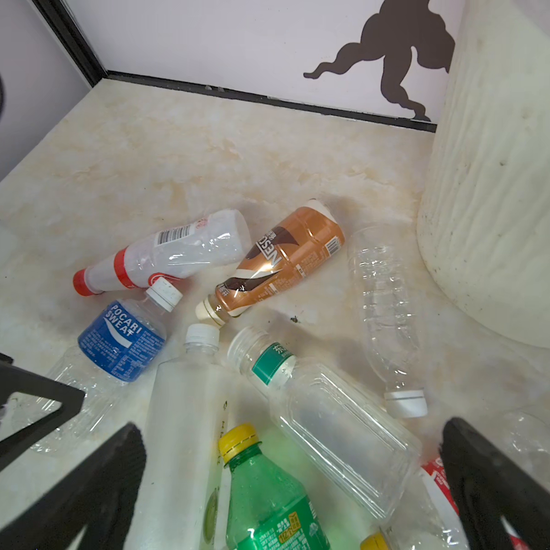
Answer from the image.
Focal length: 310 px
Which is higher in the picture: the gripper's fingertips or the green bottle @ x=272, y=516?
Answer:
the gripper's fingertips
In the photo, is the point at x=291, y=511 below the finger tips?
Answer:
yes
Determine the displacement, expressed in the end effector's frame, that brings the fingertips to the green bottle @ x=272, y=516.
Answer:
1.1 cm left; 14.1 cm down; 4.7 cm forward
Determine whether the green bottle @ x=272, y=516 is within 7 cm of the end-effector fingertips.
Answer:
no
